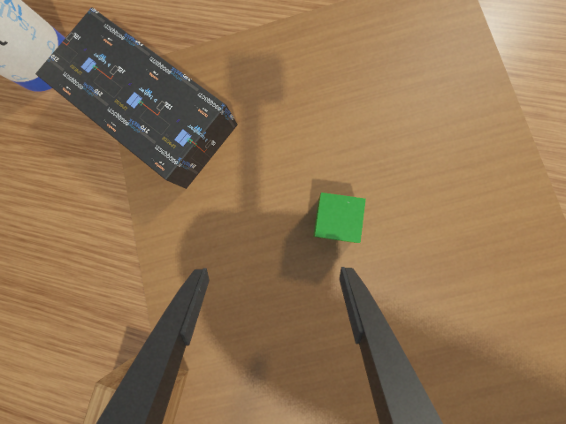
Give me the depth of the cube seen at (340, 217). Tell me briefly.

The cube seen at (340, 217) sits 17.2 centimetres from the camera.

Say the depth of the box seen at (138, 98). Tell me briefly.

The box seen at (138, 98) sits 19.1 centimetres from the camera.

From the spot at pixel (57, 312), how far is the box seen at (138, 98)? Answer in a sentence.

The segment joining the spot at pixel (57, 312) and the box seen at (138, 98) has a length of 19.3 centimetres.

Which is more close to camera, the spot at pixel (289, 30) or the spot at pixel (520, 260)? Answer in a sentence.

Of the two, the spot at pixel (289, 30) and the spot at pixel (520, 260), the one nearest the camera is the spot at pixel (520, 260).

What's the distance to the spot at pixel (57, 312) from the camera position? Answer in a sentence.

As far as I can tell, the spot at pixel (57, 312) is 21.5 centimetres from the camera.

Tell me the distance between the camera and the spot at pixel (17, 14). Answer in a sentence.

In camera coordinates, the spot at pixel (17, 14) has a depth of 19.4 centimetres.

What's the range from the camera to the spot at pixel (333, 42)? Answer in a sentence.

From the lens, the spot at pixel (333, 42) is about 22.0 centimetres away.

Find the distance between the spot at pixel (333, 42) and the cube seen at (340, 217). Answer in a sentence.

The spot at pixel (333, 42) and the cube seen at (340, 217) sit about 16.0 centimetres from each other.

